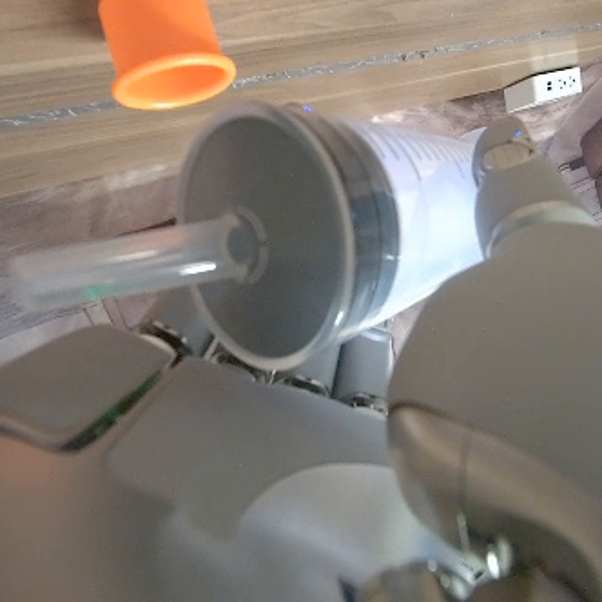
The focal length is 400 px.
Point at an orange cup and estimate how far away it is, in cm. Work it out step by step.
Position in the image: (158, 22)
Opposite edges: (110, 46), (213, 27)
Size in the image = √((213 - 110)² + (46 - 27)²) = 105 px
Real size ≈ 4.6 cm
Distance = focal length · real size / size in the image = 400 · 4.6 / 105 = 17.5 cm
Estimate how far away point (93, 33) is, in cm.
21.0
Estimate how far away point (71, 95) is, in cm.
27.5
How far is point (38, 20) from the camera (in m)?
0.186
